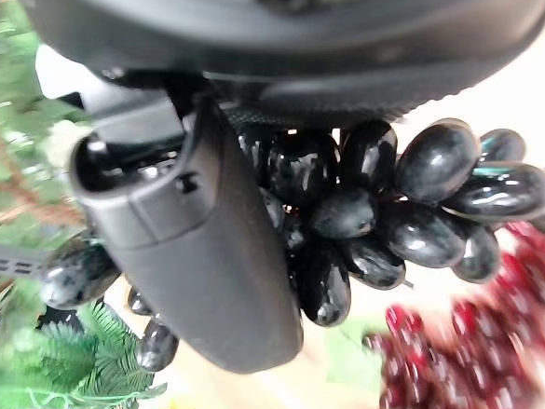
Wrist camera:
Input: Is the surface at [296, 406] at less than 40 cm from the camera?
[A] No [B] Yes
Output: [B] Yes
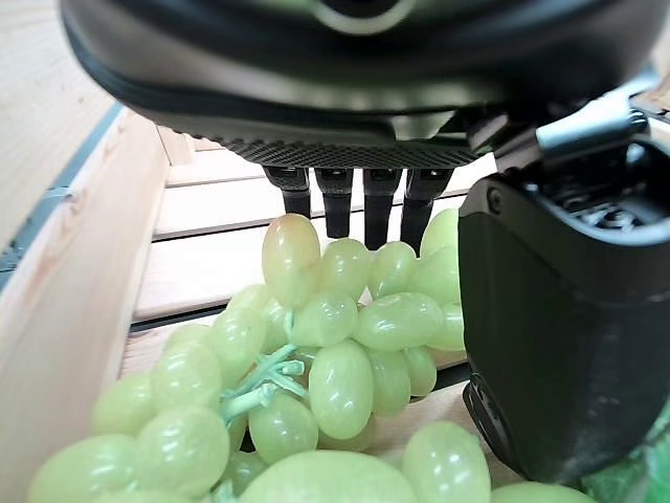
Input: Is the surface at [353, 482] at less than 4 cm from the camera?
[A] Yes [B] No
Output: [B] No
